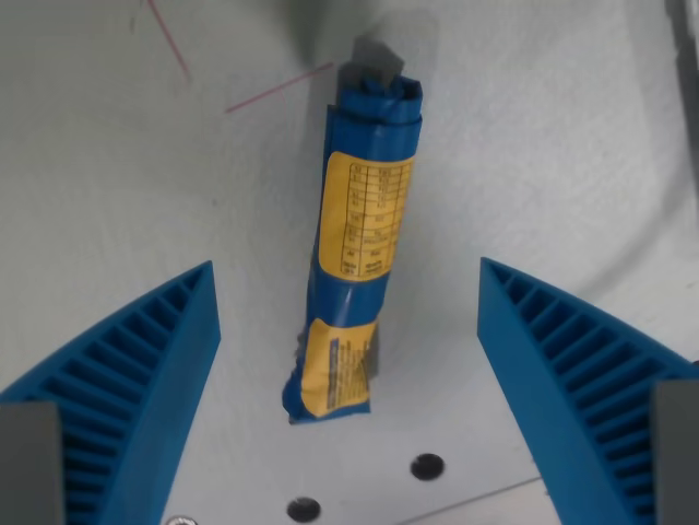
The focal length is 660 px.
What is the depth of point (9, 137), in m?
0.262
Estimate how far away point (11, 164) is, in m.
0.267
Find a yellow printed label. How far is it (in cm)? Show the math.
Location: (365, 194)
Edge pixels: (321, 212), (400, 222)
Span in the image = √((400 - 321)² + (222 - 212)²) = 80 px
Real span ≈ 3.1 cm
Distance = focal length · real span / span in the image = 660 · 3.1 / 80 = 25.6 cm
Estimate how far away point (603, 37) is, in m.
0.254
